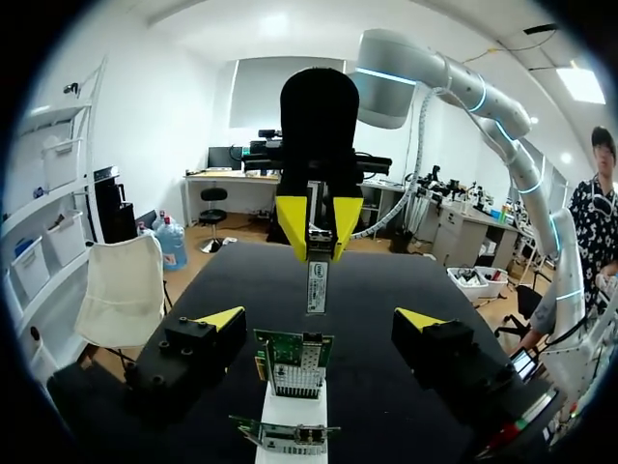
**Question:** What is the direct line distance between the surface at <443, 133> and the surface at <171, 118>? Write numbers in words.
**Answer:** Three hundred seventy-one centimetres

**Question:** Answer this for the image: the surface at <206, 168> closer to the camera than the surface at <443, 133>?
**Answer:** No

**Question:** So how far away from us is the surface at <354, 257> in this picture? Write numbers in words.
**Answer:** Fifty-eight centimetres

